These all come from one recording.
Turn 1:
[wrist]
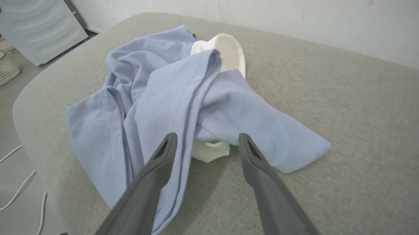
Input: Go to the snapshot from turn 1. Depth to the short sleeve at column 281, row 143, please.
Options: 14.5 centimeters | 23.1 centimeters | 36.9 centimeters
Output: 14.5 centimeters
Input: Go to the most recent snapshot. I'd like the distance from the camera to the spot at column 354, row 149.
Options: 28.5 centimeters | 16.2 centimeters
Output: 16.2 centimeters
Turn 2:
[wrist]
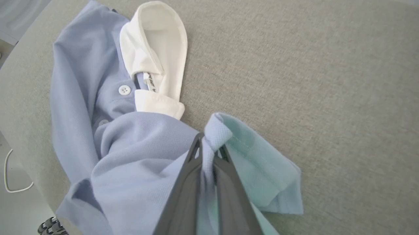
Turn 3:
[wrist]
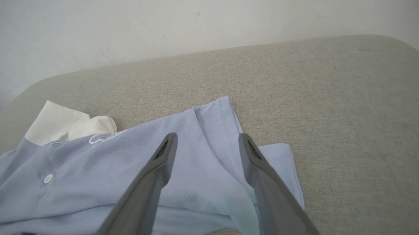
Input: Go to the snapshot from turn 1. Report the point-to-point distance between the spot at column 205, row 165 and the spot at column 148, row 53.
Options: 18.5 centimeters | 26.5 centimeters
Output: 18.5 centimeters
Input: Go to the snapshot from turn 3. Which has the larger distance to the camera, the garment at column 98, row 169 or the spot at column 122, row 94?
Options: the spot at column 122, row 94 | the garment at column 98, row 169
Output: the spot at column 122, row 94
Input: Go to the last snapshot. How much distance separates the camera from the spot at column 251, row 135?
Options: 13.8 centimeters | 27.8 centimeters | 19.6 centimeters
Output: 19.6 centimeters
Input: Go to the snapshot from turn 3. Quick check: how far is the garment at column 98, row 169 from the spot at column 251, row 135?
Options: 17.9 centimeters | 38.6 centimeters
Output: 17.9 centimeters
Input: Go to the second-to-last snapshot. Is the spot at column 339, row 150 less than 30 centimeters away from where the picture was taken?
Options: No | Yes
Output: Yes
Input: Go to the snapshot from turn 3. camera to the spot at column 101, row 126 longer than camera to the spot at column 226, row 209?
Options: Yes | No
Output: Yes
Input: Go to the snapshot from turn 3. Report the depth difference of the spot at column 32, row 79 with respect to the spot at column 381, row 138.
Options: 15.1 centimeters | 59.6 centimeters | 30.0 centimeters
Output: 59.6 centimeters
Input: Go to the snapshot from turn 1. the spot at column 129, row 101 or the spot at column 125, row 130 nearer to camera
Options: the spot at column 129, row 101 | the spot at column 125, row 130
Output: the spot at column 125, row 130
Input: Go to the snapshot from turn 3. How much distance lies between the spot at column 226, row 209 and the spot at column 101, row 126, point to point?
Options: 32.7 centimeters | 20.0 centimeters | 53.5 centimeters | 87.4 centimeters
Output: 20.0 centimeters
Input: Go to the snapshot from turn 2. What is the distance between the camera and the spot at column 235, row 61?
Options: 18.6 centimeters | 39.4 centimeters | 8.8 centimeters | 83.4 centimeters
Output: 18.6 centimeters
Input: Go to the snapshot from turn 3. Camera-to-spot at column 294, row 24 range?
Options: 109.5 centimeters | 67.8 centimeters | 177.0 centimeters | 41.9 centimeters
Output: 41.9 centimeters
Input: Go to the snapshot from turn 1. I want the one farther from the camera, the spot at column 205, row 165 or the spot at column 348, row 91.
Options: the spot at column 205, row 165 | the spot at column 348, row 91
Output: the spot at column 348, row 91
